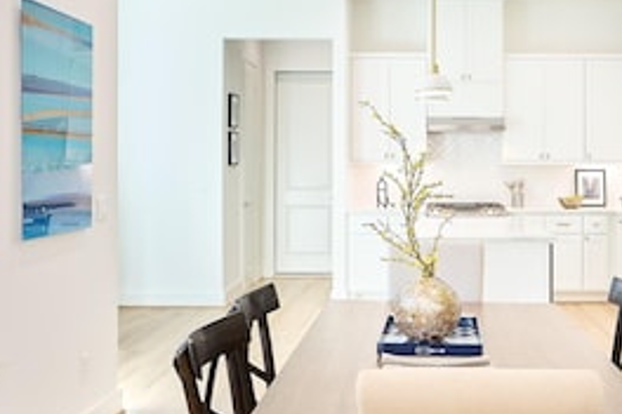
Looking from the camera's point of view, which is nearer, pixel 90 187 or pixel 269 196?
pixel 90 187

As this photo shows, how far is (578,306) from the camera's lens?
23.7 ft

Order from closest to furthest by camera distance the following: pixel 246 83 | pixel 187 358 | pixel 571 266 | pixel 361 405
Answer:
pixel 361 405 < pixel 187 358 < pixel 571 266 < pixel 246 83

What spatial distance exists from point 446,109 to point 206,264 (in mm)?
2644

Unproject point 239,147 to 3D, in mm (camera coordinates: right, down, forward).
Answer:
(-687, -612, 8425)

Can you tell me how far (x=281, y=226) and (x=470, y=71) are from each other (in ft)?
9.89

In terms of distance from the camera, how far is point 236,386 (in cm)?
250

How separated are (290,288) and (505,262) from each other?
3438mm

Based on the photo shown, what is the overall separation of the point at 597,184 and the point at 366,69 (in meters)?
2.54

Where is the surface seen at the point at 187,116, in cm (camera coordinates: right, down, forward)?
(-108, -83, 768)

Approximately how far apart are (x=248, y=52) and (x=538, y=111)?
3.12 meters

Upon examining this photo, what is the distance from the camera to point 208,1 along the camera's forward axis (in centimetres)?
764

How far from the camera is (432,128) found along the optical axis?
25.7 ft

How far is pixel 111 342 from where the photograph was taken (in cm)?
452

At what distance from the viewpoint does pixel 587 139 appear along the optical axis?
24.7 ft

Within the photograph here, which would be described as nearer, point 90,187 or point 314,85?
point 90,187

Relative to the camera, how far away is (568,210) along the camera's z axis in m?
7.48

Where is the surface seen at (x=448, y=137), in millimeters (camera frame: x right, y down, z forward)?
(1364, -688, 7925)

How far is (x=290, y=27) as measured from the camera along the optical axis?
24.7 feet

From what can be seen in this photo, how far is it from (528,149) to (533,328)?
5141 millimetres

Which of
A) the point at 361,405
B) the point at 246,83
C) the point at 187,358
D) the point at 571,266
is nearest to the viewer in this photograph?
the point at 361,405

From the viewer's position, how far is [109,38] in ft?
14.6

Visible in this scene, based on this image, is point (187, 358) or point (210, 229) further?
point (210, 229)
